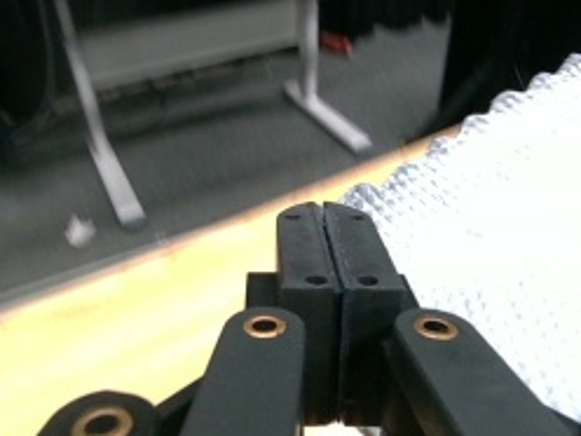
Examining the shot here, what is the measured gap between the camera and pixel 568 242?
0.155 metres

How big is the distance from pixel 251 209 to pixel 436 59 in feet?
3.865

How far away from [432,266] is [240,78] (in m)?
1.949

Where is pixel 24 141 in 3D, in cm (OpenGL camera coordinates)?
(-90.0, 25.8, -167.7)

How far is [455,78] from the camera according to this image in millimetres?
1447

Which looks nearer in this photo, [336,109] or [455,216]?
[455,216]

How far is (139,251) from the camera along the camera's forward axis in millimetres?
1299

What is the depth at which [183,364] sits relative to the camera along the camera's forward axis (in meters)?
0.316

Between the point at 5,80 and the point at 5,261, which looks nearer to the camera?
the point at 5,261

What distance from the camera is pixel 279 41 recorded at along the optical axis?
167.7 centimetres

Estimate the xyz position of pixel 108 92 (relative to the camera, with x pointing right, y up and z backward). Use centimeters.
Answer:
(-68.3, 47.1, -188.1)

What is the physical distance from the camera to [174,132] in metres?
1.710

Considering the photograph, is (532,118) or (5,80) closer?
(532,118)

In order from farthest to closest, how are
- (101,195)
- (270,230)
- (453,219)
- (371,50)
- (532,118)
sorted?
(371,50), (101,195), (270,230), (532,118), (453,219)

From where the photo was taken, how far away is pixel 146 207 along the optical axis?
56.08 inches

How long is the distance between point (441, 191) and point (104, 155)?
1.511 m

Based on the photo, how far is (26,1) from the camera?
60.66 inches

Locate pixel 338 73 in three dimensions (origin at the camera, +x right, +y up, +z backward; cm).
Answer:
(18.8, 57.1, -202.4)

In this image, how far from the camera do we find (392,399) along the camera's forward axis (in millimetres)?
76

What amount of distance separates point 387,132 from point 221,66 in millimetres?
780

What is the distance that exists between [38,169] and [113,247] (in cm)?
46.9

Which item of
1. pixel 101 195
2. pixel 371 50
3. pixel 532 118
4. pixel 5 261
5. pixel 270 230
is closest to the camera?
pixel 532 118

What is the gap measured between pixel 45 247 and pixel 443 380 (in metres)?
1.410
